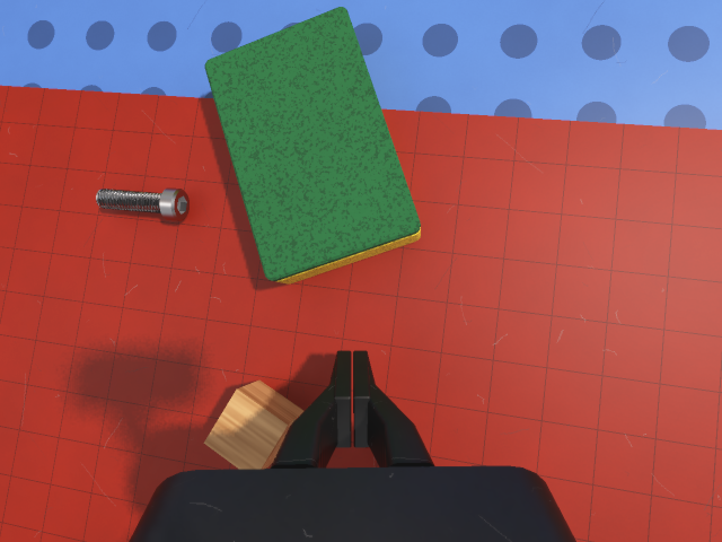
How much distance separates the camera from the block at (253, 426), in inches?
The camera is 7.1 inches from the block at (253, 426).
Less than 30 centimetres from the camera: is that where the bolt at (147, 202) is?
yep
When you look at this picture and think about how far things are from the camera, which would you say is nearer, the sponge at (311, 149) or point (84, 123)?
Looks like the sponge at (311, 149).
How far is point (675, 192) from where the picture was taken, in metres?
The camera is 0.191 metres from point (675, 192).
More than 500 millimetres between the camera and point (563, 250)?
nope
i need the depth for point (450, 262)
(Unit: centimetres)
Depth: 20.2 centimetres.
